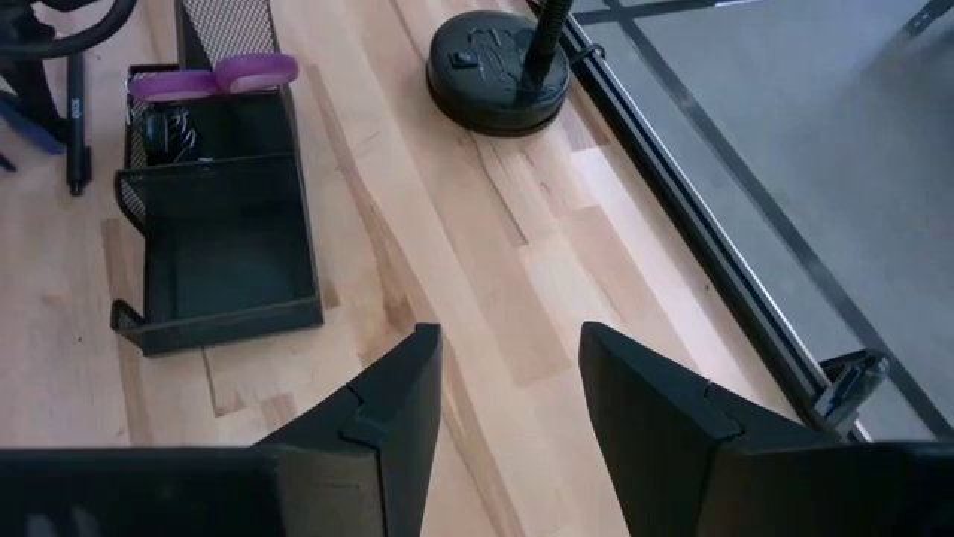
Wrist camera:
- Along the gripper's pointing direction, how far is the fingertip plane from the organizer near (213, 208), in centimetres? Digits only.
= 22.7
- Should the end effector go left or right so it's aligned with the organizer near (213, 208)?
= left
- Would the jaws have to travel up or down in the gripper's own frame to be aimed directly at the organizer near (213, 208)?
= down
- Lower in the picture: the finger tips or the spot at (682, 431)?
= the spot at (682, 431)
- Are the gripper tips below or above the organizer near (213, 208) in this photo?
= below
